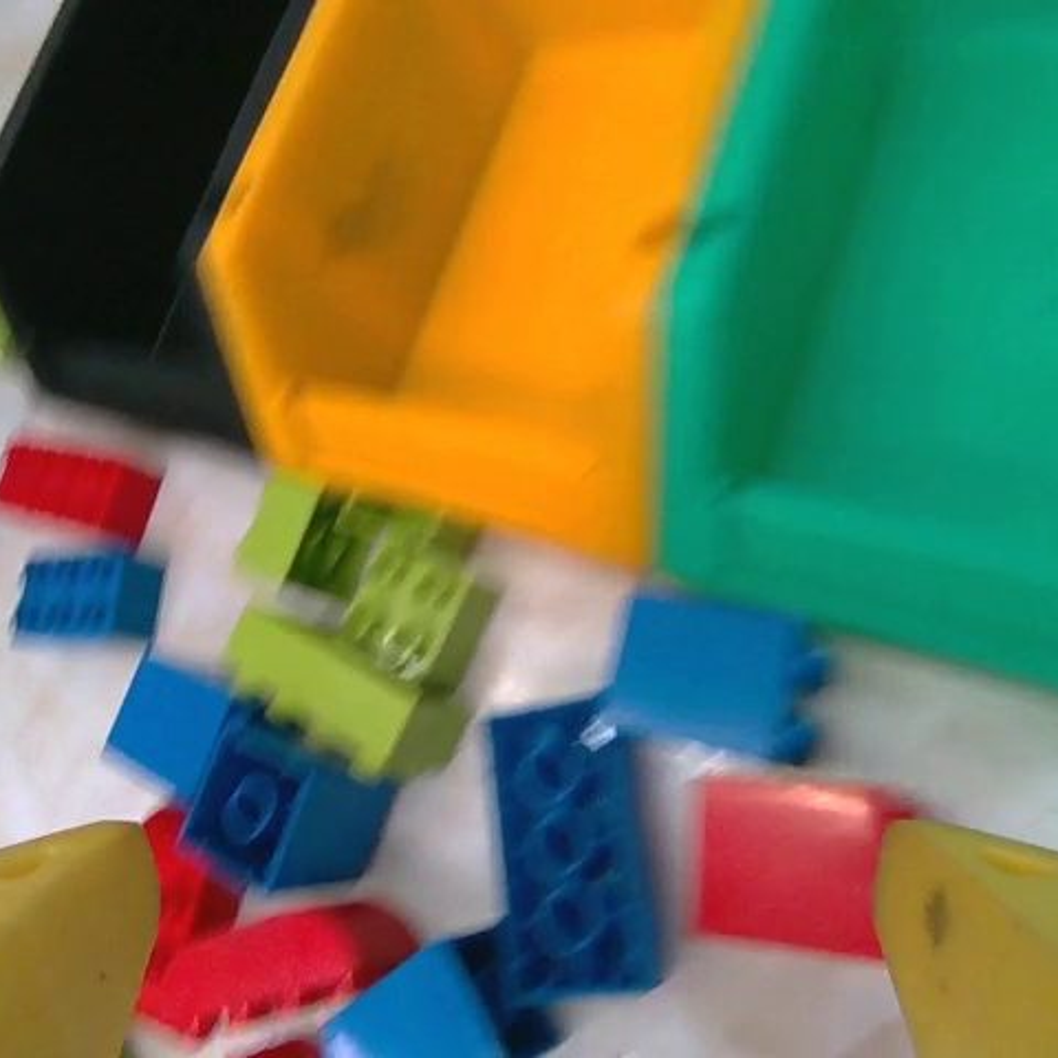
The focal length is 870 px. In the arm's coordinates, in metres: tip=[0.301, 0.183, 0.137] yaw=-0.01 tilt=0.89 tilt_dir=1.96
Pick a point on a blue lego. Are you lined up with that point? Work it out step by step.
Blue lego: at (578, 935)
Where the gripper would land, going straight down: (724, 858)
Gap right in the picture ~ -0.036 m
Gap up in the picture ~ -0.015 m
Picture right, in the arm's axes = (cos(yaw), sin(yaw)) = (cos(-0.01), sin(-0.01)) = (1.000, -0.010)
Picture up, in the arm's axes = (-sin(yaw), cos(yaw)) = (0.010, 1.000)
Move = gap right * picture right + gap up * picture up = -0.036 * (1.000, -0.010) + (-0.015) * (0.010, 1.000) = (-0.036, -0.015) m
Target = tip + move = (0.301, 0.183) + (-0.036, -0.015) = (0.265, 0.168) m
Length of the move = sqrt((-0.036)**2 + (-0.015)**2) = 0.039 m
Lined up (within 0.02 m)? 0.039 >= 0.02, so no
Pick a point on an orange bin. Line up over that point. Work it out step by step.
Orange bin: at (463, 192)
Where the gripper would land, going straight down: (724, 858)
Gap right in the picture ~ -0.070 m
Gap up in the picture ~ 0.206 m
Picture right, in the arm's axes = (cos(yaw), sin(yaw)) = (cos(-0.01), sin(-0.01)) = (1.000, -0.010)
Picture up, in the arm's axes = (-sin(yaw), cos(yaw)) = (0.010, 1.000)
Move = gap right * picture right + gap up * picture up = -0.070 * (1.000, -0.010) + 0.206 * (0.010, 1.000) = (-0.068, 0.207) m
Target = tip + move = (0.301, 0.183) + (-0.068, 0.207) = (0.233, 0.390) m
Length of the move = sqrt((-0.068)**2 + 0.207**2) = 0.218 m
Already lined up (within 0.02 m)? 0.218 >= 0.02, so no
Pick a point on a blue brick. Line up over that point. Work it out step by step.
Blue brick: at (278, 814)
Where the gripper would land, going straight down: (724, 858)
Gap right in the picture ~ -0.107 m
Gap up in the picture ~ 0.011 m
Picture right, in the arm's axes = (cos(yaw), sin(yaw)) = (cos(-0.01), sin(-0.01)) = (1.000, -0.010)
Picture up, in the arm's axes = (-sin(yaw), cos(yaw)) = (0.010, 1.000)
Move = gap right * picture right + gap up * picture up = -0.107 * (1.000, -0.010) + 0.011 * (0.010, 1.000) = (-0.107, 0.012) m
Target = tip + move = (0.301, 0.183) + (-0.107, 0.012) = (0.194, 0.195) m
Length of the move = sqrt((-0.107)**2 + 0.012**2) = 0.108 m
Already lined up (within 0.02 m)? 0.108 >= 0.02, so no
